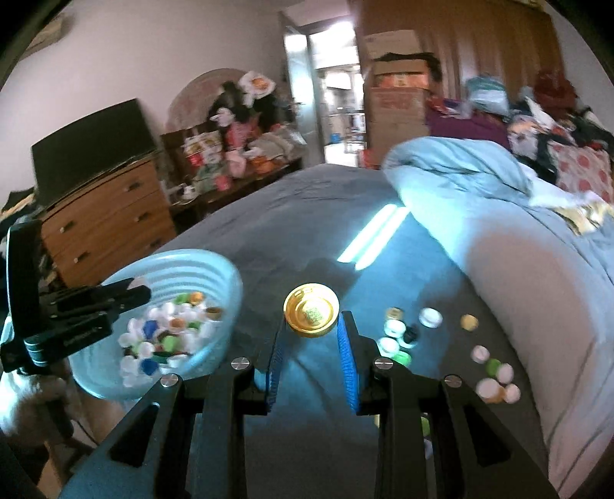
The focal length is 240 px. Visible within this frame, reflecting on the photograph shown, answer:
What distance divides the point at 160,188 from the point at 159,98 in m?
0.811

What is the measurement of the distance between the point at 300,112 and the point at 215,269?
221.9 cm

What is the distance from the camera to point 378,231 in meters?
0.657

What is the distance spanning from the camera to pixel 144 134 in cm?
108.2

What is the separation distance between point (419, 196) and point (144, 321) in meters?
0.834

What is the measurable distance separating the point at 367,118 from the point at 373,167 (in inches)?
17.52

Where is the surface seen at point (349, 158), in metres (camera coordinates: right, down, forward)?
(0.758, -1.797, 3.895)

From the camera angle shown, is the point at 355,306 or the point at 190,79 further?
the point at 190,79

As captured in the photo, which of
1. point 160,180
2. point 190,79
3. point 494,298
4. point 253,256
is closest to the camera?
point 494,298

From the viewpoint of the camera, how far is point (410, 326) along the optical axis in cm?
35.5

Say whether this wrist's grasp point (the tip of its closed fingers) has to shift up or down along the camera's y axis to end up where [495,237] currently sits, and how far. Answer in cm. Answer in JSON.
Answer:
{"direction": "up", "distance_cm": 8.7}

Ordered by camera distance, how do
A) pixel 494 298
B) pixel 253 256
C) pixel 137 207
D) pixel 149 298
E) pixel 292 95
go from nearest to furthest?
pixel 149 298 < pixel 494 298 < pixel 253 256 < pixel 137 207 < pixel 292 95

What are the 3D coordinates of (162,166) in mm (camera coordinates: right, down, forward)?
(-1033, -659, 1353)

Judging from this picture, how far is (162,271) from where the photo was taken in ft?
1.436

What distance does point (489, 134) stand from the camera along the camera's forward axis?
988mm

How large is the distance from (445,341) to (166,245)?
0.840 meters

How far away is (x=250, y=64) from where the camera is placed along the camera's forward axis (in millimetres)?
1680

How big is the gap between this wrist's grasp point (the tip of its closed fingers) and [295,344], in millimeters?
263

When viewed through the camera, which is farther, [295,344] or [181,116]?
[181,116]

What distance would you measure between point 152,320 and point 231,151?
5.232 feet

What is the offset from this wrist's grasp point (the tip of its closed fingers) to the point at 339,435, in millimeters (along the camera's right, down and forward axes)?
(42, 193, 112)

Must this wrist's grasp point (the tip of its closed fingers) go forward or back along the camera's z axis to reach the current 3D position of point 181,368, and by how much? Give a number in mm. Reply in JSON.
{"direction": "forward", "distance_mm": 84}

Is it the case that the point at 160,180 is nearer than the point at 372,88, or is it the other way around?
the point at 160,180

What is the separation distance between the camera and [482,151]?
24.41 inches

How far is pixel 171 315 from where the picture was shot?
396 millimetres

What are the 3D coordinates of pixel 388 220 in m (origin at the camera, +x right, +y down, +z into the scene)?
(0.257, -0.119, 0.701)

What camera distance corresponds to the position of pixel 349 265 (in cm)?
54.2
